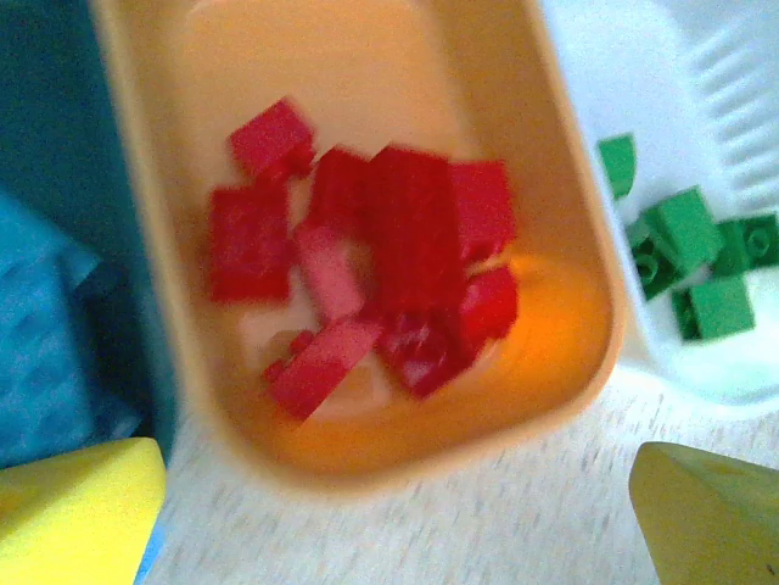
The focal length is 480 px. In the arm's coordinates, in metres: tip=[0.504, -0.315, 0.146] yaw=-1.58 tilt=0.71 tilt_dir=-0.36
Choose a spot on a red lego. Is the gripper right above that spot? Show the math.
Red lego: pixel (272, 146)
Where the gripper would land: (317, 419)
Offset right in the picture: about -0.026 m
Offset up in the picture: about 0.110 m
Picture right, in the arm's axes = (cos(yaw), sin(yaw)) = (cos(-1.58), sin(-1.58)) = (-0.009, -1.000)
Picture up, in the arm's axes = (-sin(yaw), cos(yaw)) = (1.000, -0.009)
Move = offset right * picture right + offset up * picture up = -0.026 * (-0.009, -1.000) + 0.110 * (1.000, -0.009) = (0.110, 0.025) m
Target = tip + move = (0.504, -0.315) + (0.110, 0.025) = (0.614, -0.290) m
Distance to move = sqrt(0.110^2 + 0.025^2) = 0.113 m
Lined up (within 0.02 m)? 0.113 >= 0.02, so no
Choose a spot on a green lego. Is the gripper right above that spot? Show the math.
Green lego: pixel (712, 310)
Where the gripper would land: (317, 419)
Offset right in the picture: about 0.209 m
Offset up in the picture: about 0.056 m
Picture right, in the arm's axes = (cos(yaw), sin(yaw)) = (cos(-1.58), sin(-1.58)) = (-0.009, -1.000)
Picture up, in the arm's axes = (-sin(yaw), cos(yaw)) = (1.000, -0.009)
Move = offset right * picture right + offset up * picture up = 0.209 * (-0.009, -1.000) + 0.056 * (1.000, -0.009) = (0.054, -0.210) m
Target = tip + move = (0.504, -0.315) + (0.054, -0.210) = (0.558, -0.525) m
Distance to move = sqrt(0.054^2 + (-0.210)^2) = 0.217 m
Lined up (within 0.02 m)? 0.217 >= 0.02, so no
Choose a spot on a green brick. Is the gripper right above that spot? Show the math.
Green brick: pixel (679, 218)
Where the gripper would land: (317, 419)
Offset right in the picture: about 0.193 m
Offset up in the picture: about 0.106 m
Picture right, in the arm's axes = (cos(yaw), sin(yaw)) = (cos(-1.58), sin(-1.58)) = (-0.009, -1.000)
Picture up, in the arm's axes = (-sin(yaw), cos(yaw)) = (1.000, -0.009)
Move = offset right * picture right + offset up * picture up = 0.193 * (-0.009, -1.000) + 0.106 * (1.000, -0.009) = (0.104, -0.194) m
Target = tip + move = (0.504, -0.315) + (0.104, -0.194) = (0.608, -0.509) m
Distance to move = sqrt(0.104^2 + (-0.194)^2) = 0.220 m
Lined up (within 0.02 m)? 0.220 >= 0.02, so no
